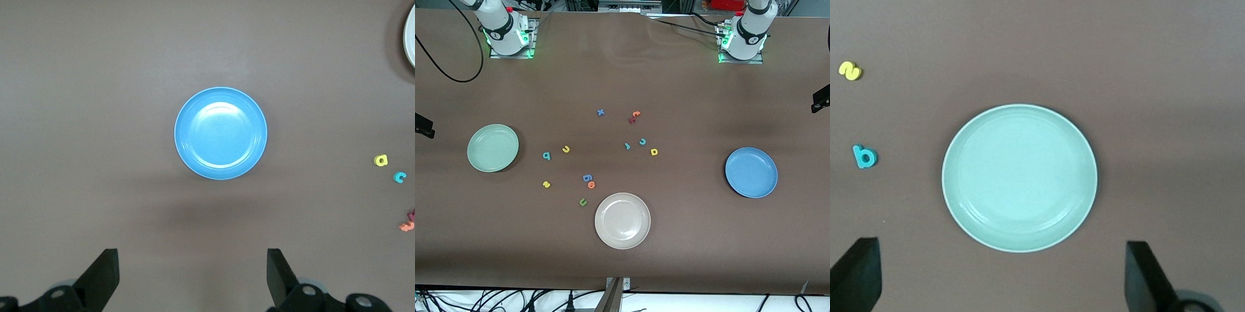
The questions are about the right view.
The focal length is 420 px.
* **axial distance tip to the green plate located at (1019, 177):** 38.1cm
